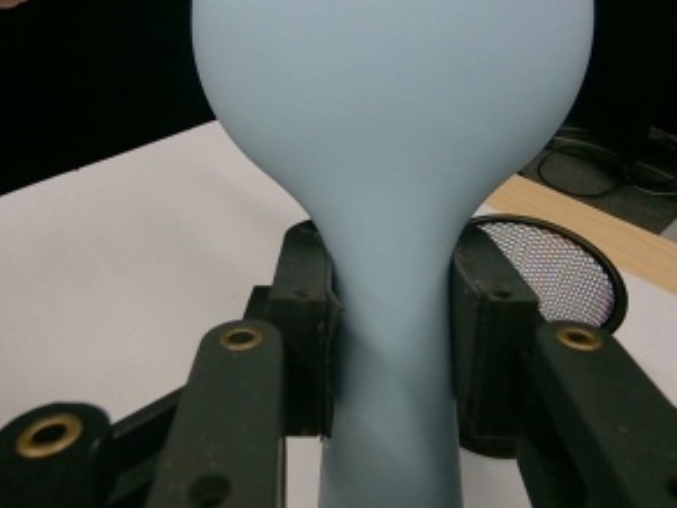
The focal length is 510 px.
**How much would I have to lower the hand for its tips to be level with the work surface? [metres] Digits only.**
0.184

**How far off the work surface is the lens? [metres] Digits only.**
0.259

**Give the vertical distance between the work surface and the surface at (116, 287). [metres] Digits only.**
0.000

